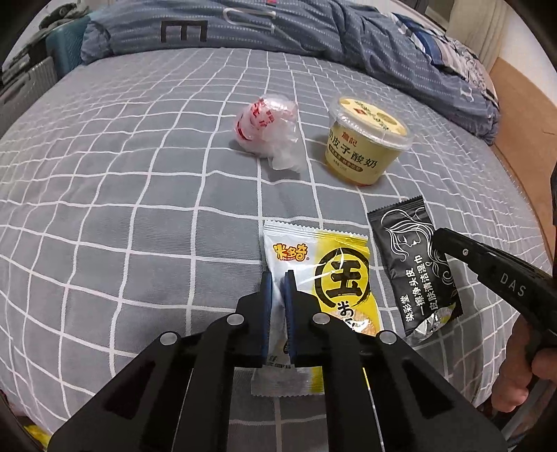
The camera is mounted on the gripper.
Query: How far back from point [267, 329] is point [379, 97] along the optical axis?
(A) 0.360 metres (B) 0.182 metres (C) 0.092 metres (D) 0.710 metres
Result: (A)
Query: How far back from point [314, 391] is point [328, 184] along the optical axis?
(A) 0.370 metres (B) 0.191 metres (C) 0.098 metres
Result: (C)
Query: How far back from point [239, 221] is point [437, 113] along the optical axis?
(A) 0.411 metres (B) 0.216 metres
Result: (A)
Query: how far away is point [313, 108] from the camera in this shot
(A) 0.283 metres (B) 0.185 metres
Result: (A)
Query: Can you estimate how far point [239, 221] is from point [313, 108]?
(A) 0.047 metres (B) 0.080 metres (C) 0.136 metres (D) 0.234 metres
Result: (D)
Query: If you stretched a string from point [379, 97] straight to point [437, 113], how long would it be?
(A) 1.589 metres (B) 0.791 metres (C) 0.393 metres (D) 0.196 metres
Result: (C)
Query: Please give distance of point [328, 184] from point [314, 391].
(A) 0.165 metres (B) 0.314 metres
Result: (A)
